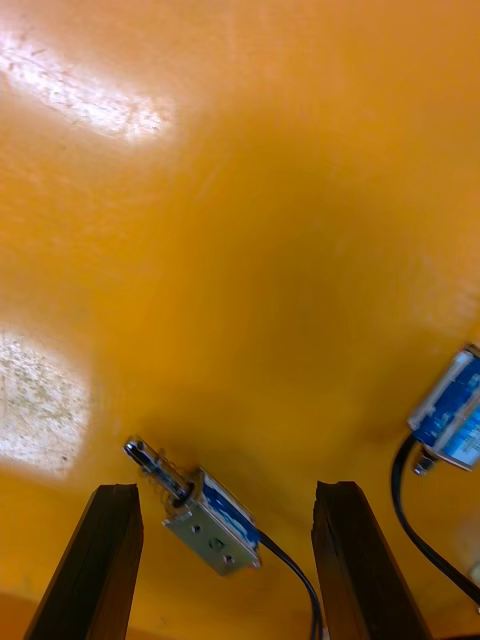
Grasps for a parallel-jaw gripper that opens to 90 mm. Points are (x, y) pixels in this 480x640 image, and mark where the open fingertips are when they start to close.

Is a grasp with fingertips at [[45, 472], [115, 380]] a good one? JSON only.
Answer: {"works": false, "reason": "misses"}

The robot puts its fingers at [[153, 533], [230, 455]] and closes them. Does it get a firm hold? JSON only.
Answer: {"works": true}

